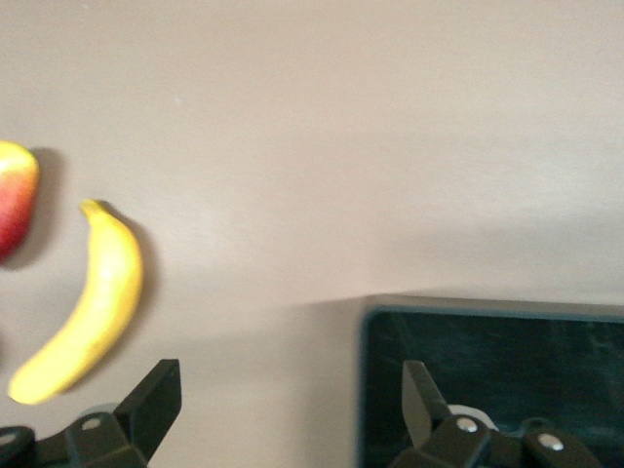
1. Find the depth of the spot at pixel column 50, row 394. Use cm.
33.0 cm
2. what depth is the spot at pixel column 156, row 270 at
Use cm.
34.8 cm
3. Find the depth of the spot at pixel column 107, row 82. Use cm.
34.9 cm
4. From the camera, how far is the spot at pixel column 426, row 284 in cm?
32.8 cm
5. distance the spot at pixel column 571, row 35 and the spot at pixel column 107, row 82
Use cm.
41.3 cm
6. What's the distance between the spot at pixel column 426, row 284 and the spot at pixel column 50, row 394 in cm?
34.5 cm
